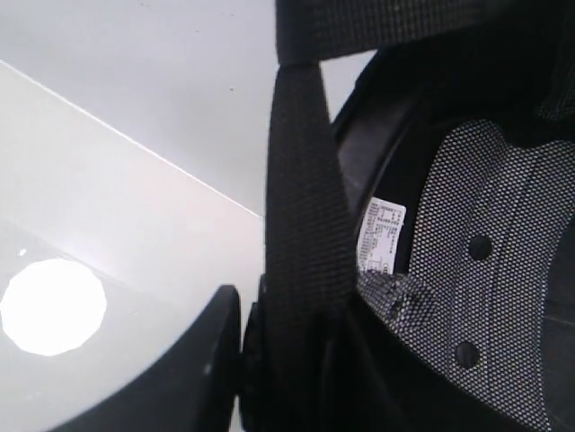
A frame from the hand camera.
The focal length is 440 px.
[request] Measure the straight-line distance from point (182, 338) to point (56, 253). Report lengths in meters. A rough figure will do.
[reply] 0.71 meters
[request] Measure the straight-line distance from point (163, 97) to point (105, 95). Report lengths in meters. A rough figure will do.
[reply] 0.12 meters
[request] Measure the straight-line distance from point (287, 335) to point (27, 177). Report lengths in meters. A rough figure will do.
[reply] 0.76 meters
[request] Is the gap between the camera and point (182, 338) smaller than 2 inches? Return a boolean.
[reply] false
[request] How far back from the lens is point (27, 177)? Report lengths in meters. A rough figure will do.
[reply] 0.73 meters
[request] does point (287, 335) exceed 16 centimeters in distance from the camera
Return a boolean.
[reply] false
